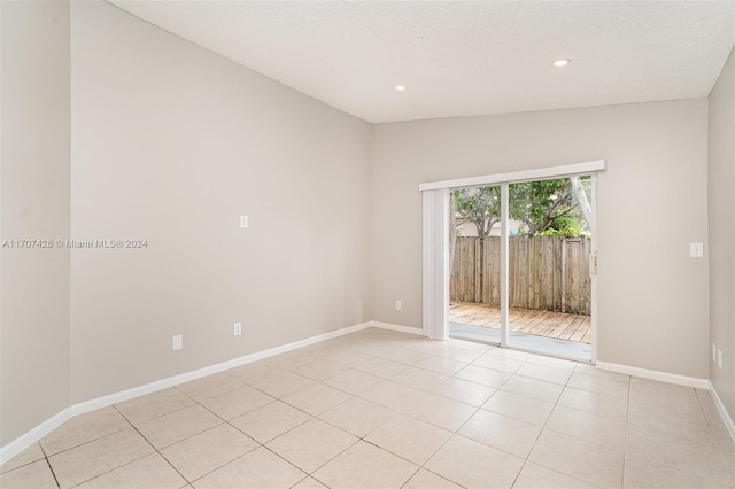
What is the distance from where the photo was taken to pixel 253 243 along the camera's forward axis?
362cm

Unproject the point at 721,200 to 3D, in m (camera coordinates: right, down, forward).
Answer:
(2.61, -0.33, 2.62)

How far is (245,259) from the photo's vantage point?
3545mm

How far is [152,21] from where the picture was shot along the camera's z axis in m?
2.79

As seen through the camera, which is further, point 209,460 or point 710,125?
point 710,125

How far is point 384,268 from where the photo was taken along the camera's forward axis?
199 inches

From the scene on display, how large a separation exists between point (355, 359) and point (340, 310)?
106 cm

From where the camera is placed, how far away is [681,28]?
222cm

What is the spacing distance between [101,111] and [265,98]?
1531 millimetres

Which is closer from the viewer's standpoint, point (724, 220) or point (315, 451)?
point (315, 451)

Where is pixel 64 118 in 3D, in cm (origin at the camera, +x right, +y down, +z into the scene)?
(-205, -85, 241)

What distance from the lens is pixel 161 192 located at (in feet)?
9.61

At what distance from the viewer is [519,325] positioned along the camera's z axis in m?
4.21

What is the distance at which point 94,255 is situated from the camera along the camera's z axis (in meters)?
2.57

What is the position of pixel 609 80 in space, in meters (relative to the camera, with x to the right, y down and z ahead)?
(2.02, -1.37, 2.98)

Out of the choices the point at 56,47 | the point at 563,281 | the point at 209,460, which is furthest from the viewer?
the point at 563,281

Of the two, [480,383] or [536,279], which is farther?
[536,279]

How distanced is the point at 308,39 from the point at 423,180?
2.38 meters

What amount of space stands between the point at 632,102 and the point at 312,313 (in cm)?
393

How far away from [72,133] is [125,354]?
163cm

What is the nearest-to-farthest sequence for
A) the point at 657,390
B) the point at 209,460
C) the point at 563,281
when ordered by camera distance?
the point at 209,460, the point at 657,390, the point at 563,281

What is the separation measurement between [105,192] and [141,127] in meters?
0.58

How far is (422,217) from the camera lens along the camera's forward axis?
4723 mm
